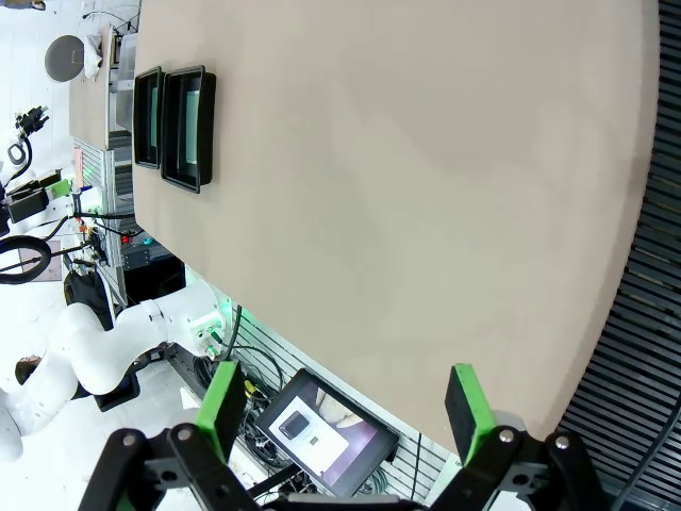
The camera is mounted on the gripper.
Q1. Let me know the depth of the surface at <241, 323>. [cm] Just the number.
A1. 87.2

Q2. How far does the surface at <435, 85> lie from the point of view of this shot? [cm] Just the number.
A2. 28.4

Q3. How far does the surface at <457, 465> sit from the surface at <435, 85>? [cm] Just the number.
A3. 52.5

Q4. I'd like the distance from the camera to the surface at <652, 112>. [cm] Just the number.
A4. 17.7

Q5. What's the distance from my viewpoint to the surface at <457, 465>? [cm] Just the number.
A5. 51.9

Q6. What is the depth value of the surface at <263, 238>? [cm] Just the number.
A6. 49.2

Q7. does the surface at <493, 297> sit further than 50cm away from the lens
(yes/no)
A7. No

